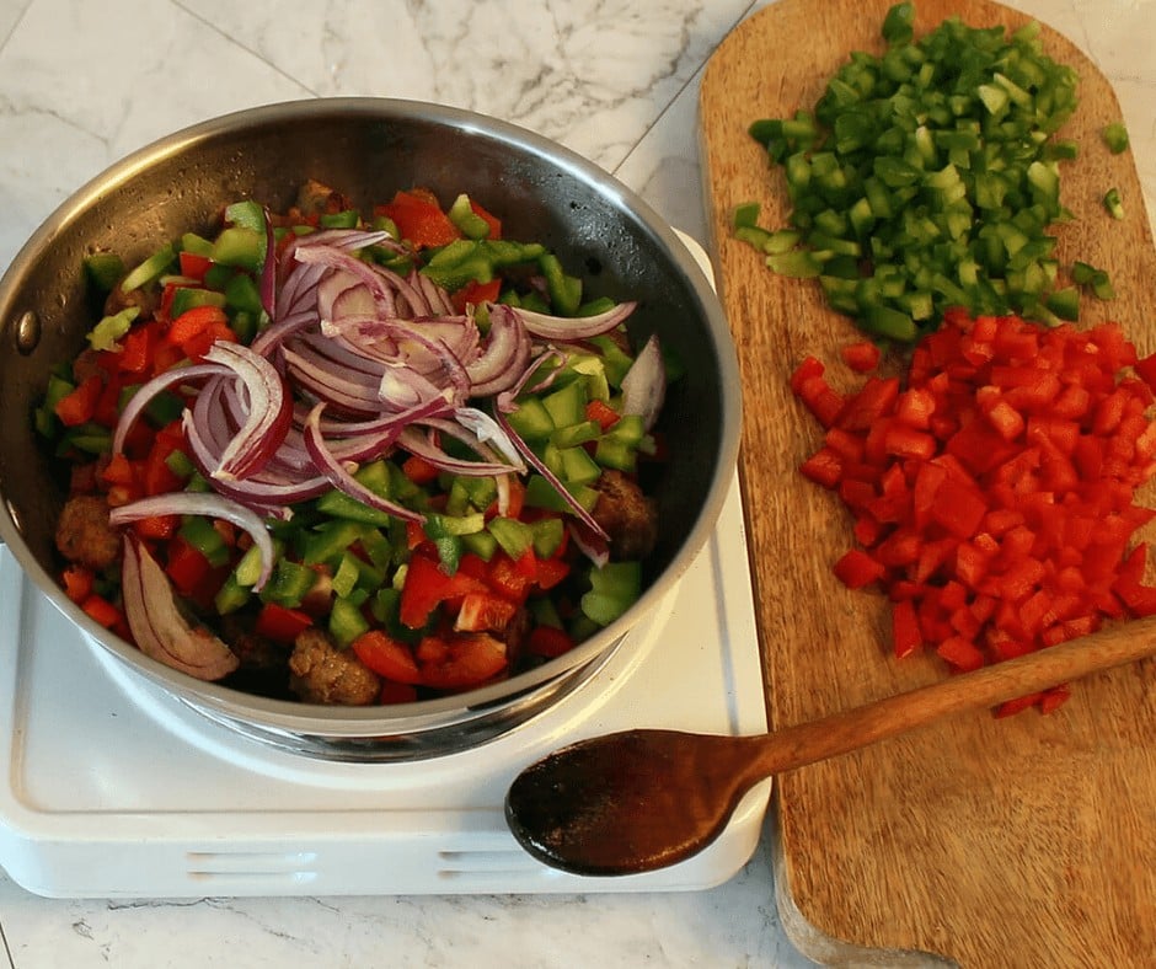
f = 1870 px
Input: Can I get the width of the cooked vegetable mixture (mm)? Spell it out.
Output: Two hundred twenty-nine millimetres.
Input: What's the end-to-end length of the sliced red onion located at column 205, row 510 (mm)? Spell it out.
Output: Sixty millimetres.
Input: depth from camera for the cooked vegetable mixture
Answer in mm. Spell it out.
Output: Six hundred ninety-five millimetres.
